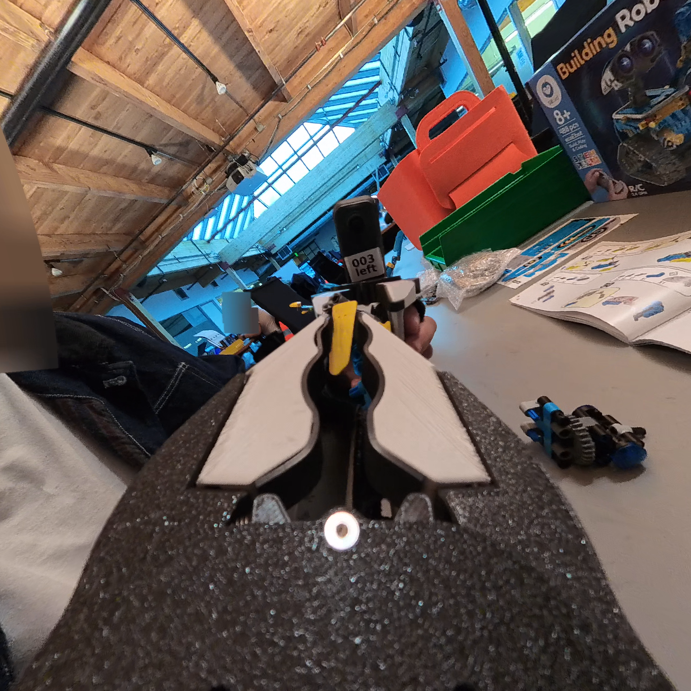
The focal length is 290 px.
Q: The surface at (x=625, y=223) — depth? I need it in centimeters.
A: 38.1 cm
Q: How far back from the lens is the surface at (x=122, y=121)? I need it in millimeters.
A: 3219 mm
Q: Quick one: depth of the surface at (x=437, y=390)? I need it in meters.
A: 0.088 m
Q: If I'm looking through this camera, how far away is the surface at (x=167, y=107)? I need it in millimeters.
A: 3332 mm
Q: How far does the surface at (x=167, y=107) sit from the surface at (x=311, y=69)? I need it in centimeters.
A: 210.8 cm
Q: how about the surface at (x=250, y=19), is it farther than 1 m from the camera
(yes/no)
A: yes
